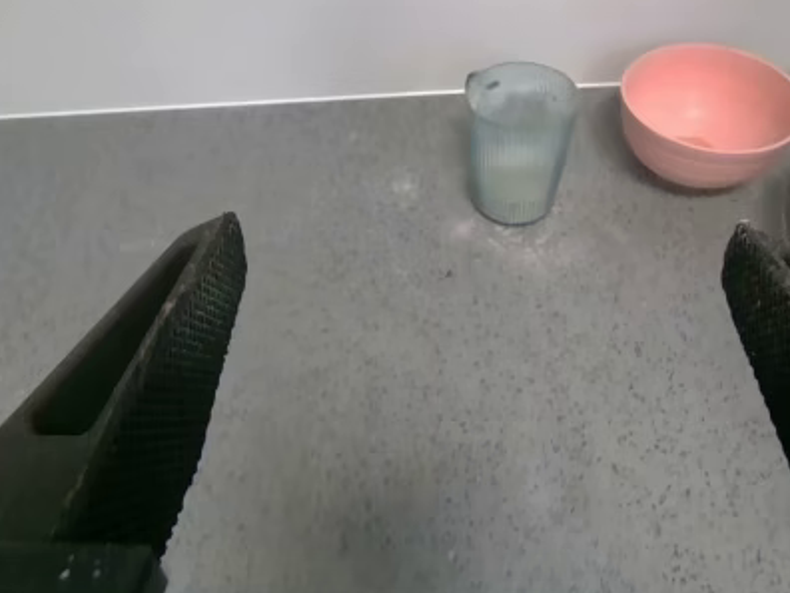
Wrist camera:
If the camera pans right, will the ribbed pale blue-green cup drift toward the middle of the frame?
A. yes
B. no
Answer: A.
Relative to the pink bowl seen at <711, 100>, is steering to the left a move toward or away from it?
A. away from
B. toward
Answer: A.
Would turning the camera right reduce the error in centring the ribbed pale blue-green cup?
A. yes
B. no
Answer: A.
